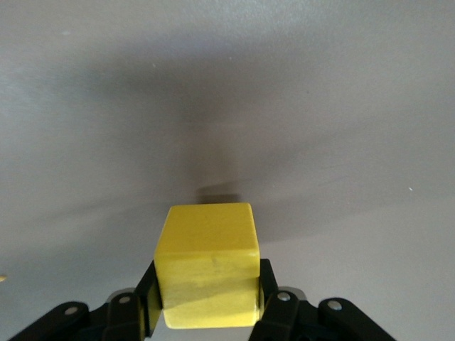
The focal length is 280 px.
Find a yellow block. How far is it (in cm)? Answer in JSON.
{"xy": [207, 261], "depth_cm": 12.2}
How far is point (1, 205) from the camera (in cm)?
19.1
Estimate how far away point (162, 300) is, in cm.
13.7
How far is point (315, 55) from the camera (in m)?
0.15
